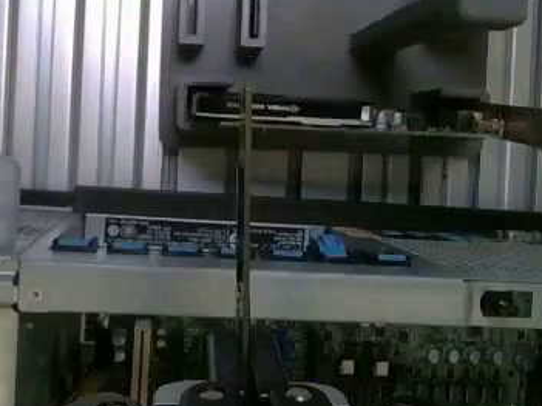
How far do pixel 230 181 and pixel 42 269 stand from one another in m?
0.194

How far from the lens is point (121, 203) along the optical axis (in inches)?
13.92

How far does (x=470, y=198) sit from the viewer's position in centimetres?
42.0

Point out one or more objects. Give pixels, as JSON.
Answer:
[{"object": "ram", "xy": [243, 232]}]

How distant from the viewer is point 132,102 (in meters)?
0.366

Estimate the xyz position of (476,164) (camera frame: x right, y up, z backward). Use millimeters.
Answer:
(134, 26, -419)

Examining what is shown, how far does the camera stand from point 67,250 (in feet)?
0.725

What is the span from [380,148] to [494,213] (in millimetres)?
81

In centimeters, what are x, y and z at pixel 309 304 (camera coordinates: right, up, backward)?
(1.3, -3.5, -21.9)

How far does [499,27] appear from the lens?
0.257 metres

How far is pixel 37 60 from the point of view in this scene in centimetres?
35.2

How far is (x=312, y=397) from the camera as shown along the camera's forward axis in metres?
0.111

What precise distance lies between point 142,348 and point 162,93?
0.151m

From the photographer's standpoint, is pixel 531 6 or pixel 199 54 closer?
pixel 199 54

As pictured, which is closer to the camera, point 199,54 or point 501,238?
point 199,54

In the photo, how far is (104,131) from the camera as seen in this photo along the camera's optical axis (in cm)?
36.3

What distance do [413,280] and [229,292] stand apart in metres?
0.066

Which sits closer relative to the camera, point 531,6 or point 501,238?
point 501,238
